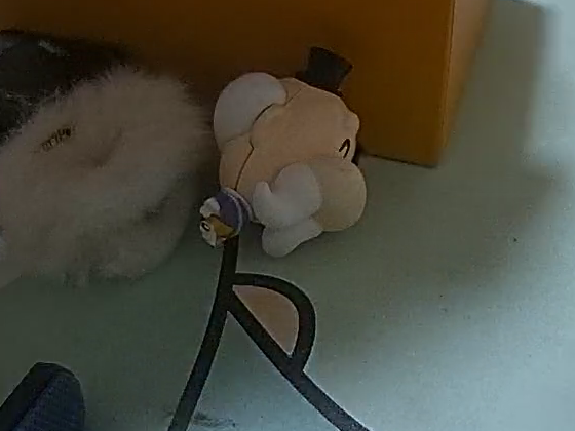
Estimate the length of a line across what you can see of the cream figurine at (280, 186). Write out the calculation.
True span ≈ 4.3 cm
Edges: (269, 74), (288, 253)
Span in the image = √((288 − 269)² + (253 − 74)²) = 180 px
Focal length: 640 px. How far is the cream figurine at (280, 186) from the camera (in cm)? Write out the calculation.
Distance = focal length × true span ÷ span in the image = 640 × 4.3 ÷ 180 = 15.3 cm
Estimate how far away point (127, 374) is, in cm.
13.4
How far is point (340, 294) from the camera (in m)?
0.15
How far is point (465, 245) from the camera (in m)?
0.16
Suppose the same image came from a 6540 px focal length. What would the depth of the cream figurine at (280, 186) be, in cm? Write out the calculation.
Distance = focal length × true span ÷ span in the image = 6540 × 4.3 ÷ 180 = 156.2 cm
